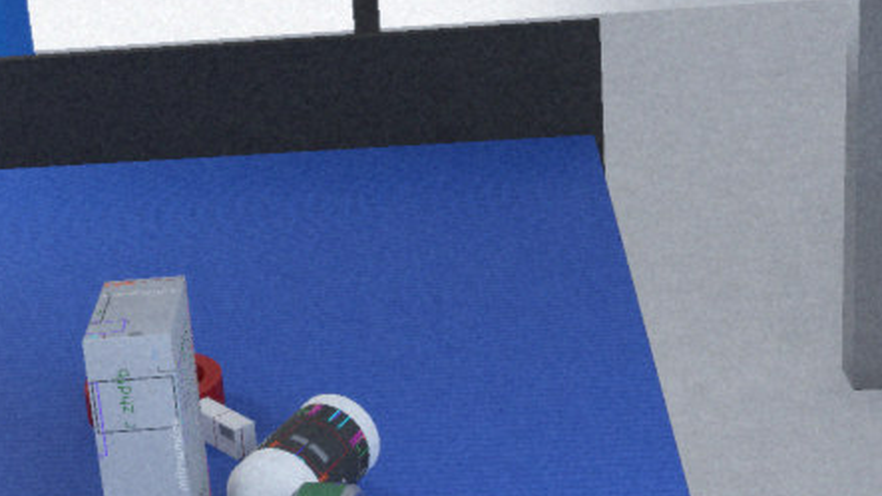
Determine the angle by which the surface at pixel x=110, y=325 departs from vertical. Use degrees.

90°

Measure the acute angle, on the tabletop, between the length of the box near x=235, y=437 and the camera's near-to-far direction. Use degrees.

39°

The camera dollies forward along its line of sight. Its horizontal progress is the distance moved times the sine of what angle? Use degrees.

70°

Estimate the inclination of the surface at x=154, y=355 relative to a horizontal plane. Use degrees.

90°

